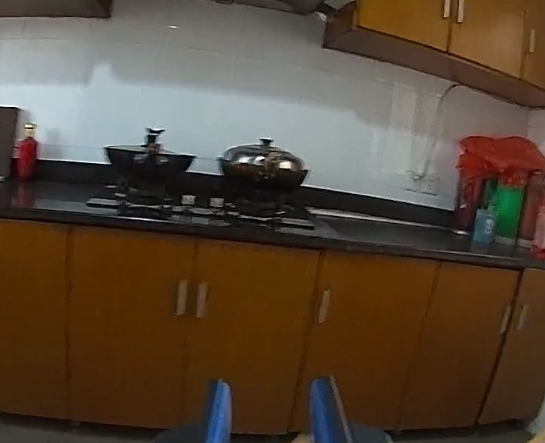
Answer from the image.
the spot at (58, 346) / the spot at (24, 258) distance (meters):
0.29
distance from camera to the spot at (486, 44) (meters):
1.61
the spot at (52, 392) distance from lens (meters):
1.31
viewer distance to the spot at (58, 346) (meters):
1.29
